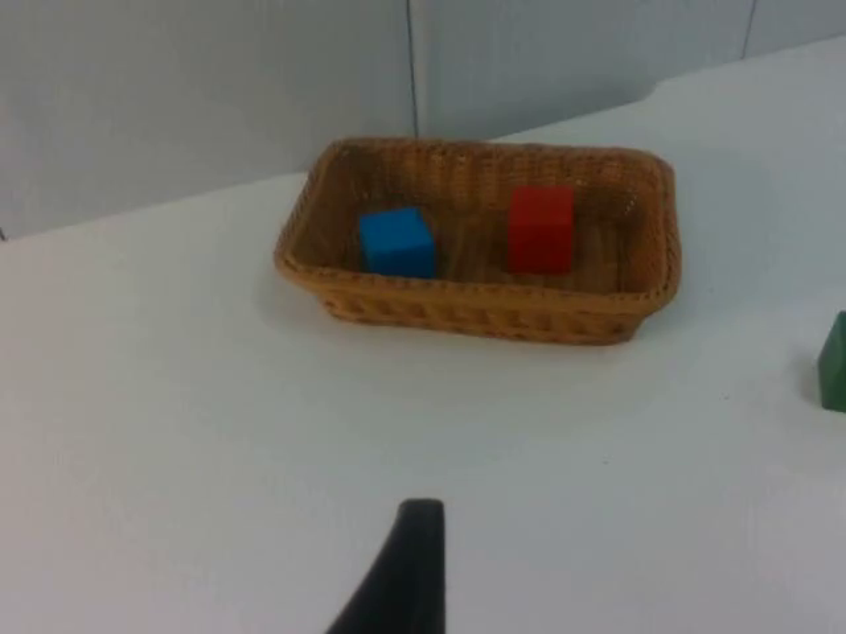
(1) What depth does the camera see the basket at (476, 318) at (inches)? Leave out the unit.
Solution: 23.6
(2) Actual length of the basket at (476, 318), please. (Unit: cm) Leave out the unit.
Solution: 29.4
